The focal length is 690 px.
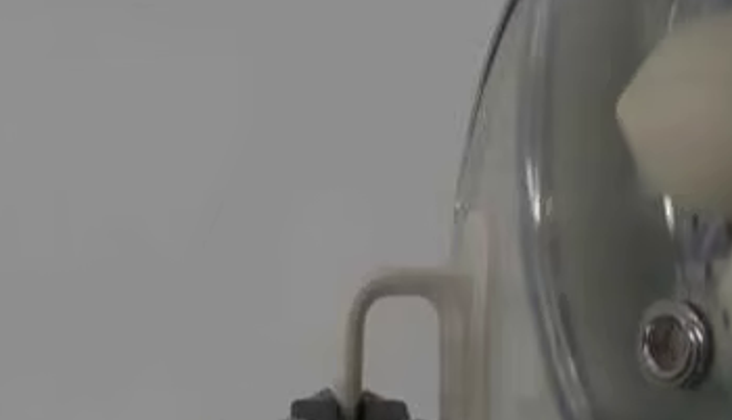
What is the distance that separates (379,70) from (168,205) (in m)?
0.180

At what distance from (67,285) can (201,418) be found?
0.449ft

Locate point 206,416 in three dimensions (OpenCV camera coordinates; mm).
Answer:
(-115, 148, 479)

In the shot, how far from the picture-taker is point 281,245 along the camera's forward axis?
1.583 feet

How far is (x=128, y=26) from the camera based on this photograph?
0.488 metres

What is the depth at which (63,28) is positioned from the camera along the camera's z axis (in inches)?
19.06

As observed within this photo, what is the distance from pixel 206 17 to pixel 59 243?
0.636ft

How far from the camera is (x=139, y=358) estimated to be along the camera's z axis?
47.9 cm

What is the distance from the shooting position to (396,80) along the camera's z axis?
0.503 meters

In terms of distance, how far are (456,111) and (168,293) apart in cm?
24.6

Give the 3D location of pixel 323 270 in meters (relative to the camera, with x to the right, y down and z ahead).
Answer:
(-0.031, 0.043, 0.484)

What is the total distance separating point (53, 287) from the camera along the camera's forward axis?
47.8cm

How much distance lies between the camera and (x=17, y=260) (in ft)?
1.564

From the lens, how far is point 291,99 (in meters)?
0.491

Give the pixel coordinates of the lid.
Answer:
[555,172]
